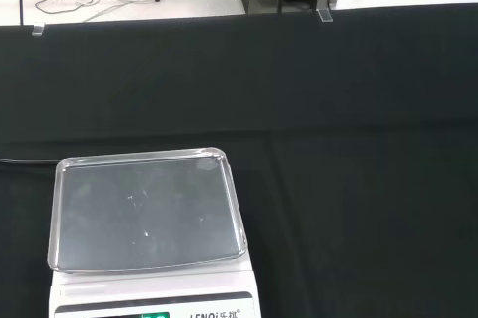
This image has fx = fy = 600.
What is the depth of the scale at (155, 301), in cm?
54.5
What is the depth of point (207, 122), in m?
0.826
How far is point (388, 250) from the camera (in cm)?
65.1
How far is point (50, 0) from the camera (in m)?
2.684
